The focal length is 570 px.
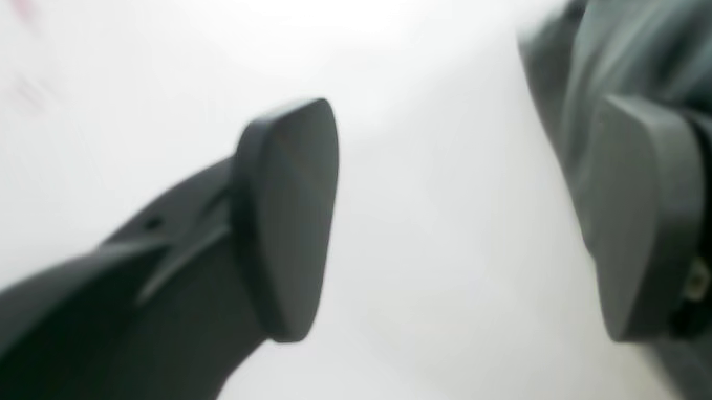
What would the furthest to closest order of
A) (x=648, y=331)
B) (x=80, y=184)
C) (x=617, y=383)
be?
(x=80, y=184) → (x=617, y=383) → (x=648, y=331)

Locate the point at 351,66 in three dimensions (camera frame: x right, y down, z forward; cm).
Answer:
(-0.1, -5.4, 23.2)

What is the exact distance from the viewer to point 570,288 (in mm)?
206

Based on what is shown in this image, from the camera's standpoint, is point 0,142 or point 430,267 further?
point 0,142

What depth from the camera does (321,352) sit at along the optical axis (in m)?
0.251

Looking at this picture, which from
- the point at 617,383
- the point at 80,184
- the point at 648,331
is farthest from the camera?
the point at 80,184

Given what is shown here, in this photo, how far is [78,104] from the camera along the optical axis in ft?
0.953

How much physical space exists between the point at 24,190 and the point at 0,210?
0.019 m

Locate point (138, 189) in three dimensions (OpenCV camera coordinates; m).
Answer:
(-0.094, -0.006, 0.281)

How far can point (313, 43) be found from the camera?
23.8 centimetres

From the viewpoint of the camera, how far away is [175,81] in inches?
10.51

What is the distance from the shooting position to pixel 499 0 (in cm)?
20.4

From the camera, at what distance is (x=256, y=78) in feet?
0.821

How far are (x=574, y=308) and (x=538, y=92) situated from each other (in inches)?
3.26

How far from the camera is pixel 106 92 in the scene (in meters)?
0.283

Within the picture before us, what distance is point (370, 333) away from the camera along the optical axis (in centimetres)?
24.1

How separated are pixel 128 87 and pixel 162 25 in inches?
1.27

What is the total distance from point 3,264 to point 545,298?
10.36 inches

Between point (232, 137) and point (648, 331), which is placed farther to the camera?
point (232, 137)

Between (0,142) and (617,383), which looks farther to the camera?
(0,142)

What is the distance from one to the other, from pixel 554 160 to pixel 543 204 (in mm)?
17

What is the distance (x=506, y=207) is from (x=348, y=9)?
10.1 centimetres

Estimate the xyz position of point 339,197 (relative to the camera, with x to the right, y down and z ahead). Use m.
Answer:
(-0.005, -0.001, 0.240)
